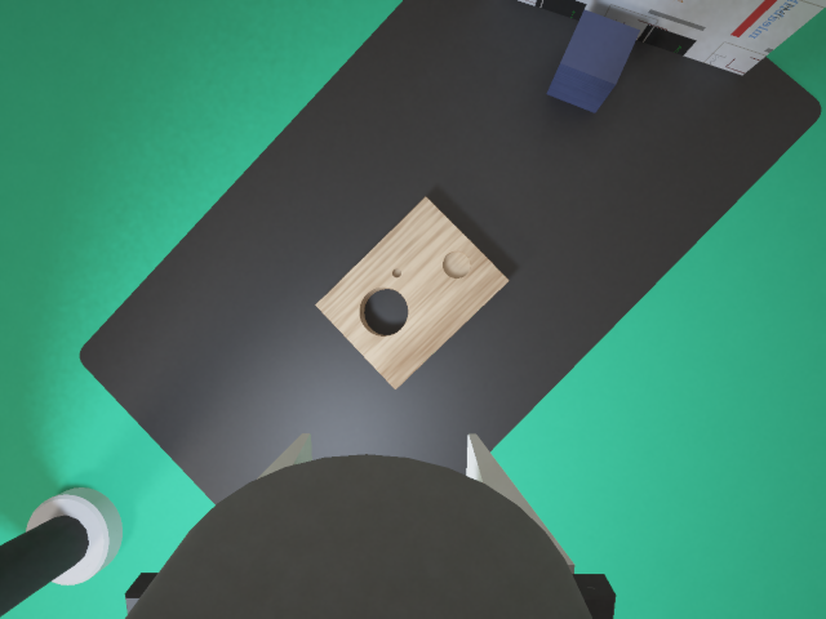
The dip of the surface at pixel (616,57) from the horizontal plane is 0 degrees.
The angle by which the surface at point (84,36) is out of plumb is 90 degrees.
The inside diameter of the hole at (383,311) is 47 millimeters.
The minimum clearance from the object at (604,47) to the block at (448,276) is 158 millimeters.
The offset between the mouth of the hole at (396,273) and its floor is 7 millimeters.
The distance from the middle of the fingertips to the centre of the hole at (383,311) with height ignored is 67 millimeters.
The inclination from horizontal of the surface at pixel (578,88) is 90 degrees.
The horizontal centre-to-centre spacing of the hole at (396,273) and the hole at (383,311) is 38 millimeters.
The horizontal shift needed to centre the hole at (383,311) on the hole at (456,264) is 81 millimeters.
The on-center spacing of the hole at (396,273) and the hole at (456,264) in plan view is 57 millimeters.
